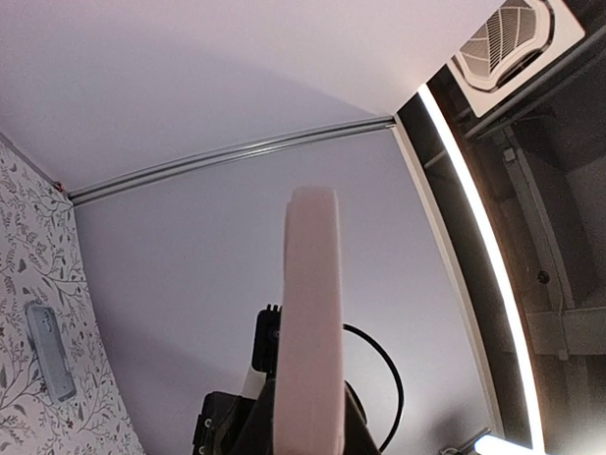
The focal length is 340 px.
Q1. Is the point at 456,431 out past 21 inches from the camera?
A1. yes

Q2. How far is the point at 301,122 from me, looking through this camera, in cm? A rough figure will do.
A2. approximately 83 centimetres

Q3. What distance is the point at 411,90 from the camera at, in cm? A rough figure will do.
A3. approximately 83 centimetres

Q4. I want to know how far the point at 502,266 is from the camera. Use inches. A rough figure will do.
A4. approximately 77 inches

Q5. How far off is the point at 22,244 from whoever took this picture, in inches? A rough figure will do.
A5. approximately 16 inches

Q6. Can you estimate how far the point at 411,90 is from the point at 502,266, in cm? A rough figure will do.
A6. approximately 165 centimetres

